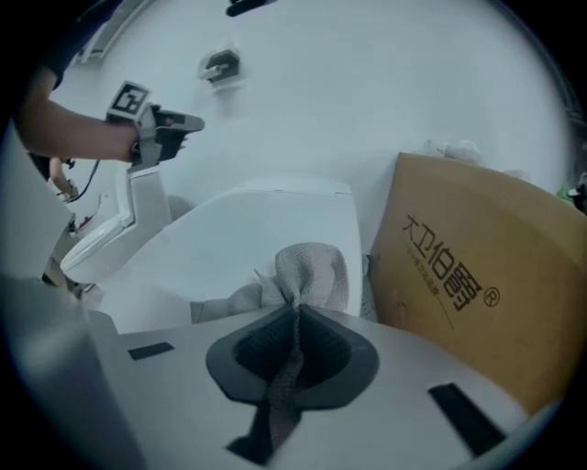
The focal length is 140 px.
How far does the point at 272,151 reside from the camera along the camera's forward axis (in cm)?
60.6

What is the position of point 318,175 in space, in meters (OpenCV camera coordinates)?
(0.110, -0.286, 0.634)

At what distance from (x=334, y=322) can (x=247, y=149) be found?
78.0 centimetres

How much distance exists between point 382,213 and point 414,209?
0.29 meters

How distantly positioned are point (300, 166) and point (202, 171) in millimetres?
616

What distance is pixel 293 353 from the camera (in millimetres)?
93

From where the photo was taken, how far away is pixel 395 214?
51.9cm

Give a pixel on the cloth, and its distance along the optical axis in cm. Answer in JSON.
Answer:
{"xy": [309, 266], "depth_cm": 12.0}

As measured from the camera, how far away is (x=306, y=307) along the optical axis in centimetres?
9.6

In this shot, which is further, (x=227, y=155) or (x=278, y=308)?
(x=227, y=155)

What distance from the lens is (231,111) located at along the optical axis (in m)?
0.52

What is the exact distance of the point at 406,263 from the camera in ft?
1.31

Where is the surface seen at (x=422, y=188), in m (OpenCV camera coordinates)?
(0.398, -0.146, 0.336)

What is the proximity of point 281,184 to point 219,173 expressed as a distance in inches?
19.38

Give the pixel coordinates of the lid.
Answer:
[256, 234]

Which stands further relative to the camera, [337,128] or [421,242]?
[337,128]

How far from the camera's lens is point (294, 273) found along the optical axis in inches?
4.64

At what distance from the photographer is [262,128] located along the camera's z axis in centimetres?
55.4

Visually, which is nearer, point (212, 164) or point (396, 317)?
point (396, 317)
